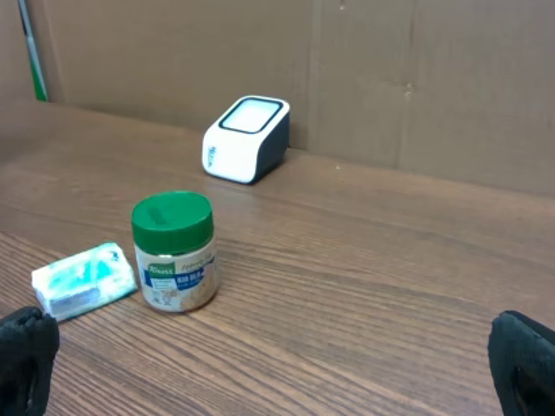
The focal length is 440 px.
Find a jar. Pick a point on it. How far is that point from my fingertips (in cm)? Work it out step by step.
Where the fingertips would meet: at (280, 332), depth ≈ 9.5 cm
Jar: at (172, 215), depth ≈ 35.4 cm
Forward = object depth - fingertip depth = 35.4 - 9.5 = 25.9 cm
Right of the fingertips ≈ -8.8 cm
Down from the fingertips ≈ 0.1 cm
Total distance = sqrt(forward^2 + right^2 + down^2) = sqrt(25.9^2 + (-8.8)^2 + 0.1^2) = 27.4 cm
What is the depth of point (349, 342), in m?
0.341
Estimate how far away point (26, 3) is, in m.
0.973
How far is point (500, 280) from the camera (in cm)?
41.1
